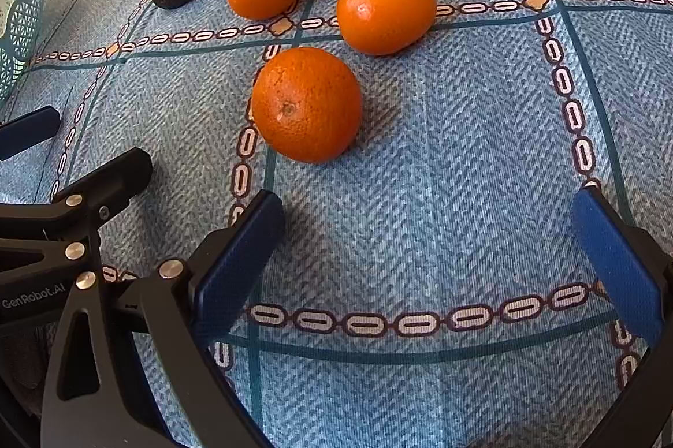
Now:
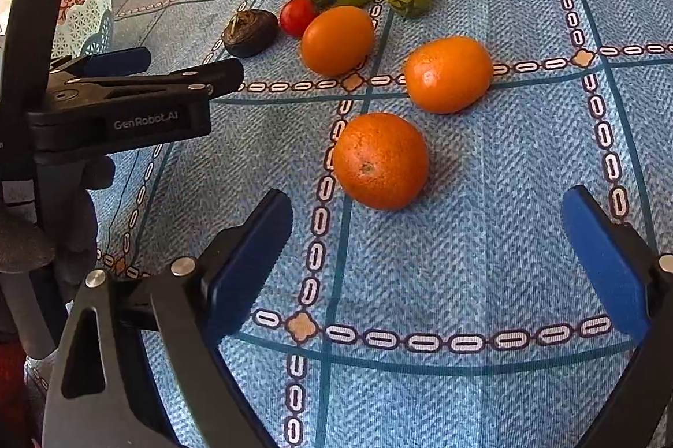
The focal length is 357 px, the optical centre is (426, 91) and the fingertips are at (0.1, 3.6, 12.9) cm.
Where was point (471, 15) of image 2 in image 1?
out of view
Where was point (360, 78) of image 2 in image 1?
[289, 22]
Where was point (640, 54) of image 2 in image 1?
[598, 0]
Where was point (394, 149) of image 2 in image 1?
[321, 86]
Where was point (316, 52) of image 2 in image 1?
out of view
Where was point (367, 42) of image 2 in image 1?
out of view
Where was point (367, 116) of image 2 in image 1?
[289, 50]
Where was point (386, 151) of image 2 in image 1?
[311, 88]
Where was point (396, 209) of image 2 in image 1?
[324, 162]
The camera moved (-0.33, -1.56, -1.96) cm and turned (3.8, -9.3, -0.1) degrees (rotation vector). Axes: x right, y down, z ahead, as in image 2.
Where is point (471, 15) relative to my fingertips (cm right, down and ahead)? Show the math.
Match in image 1: out of view, so can't triangulate
Depth ≈ 21.5 cm
Right of the camera ≈ 2.8 cm
Down from the camera ≈ -4.7 cm
From the fingertips = (right, down, depth) - fingertips = (2.8, -4.7, 21.5) - (0.1, 3.6, 12.9) = (2.7, -8.3, 8.6) cm
Between the fingers? no
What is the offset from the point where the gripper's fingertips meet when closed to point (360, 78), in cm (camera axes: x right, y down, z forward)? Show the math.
Match in image 1: (289, 22)
Lens distortion: too large to triangulate
Depth ≈ 19.5 cm
Right of the camera = (x - centre x) * depth / focal length = (360 - 426) * 19.5 / 357 = -3.6 cm
Down from the camera = (y - centre y) * depth / focal length = (78 - 91) * 19.5 / 357 = -0.7 cm
From the fingertips = (right, down, depth) - fingertips = (-3.6, -0.7, 19.5) - (0.1, 3.6, 12.9) = (-3.7, -4.3, 6.6) cm
Between the fingers? no
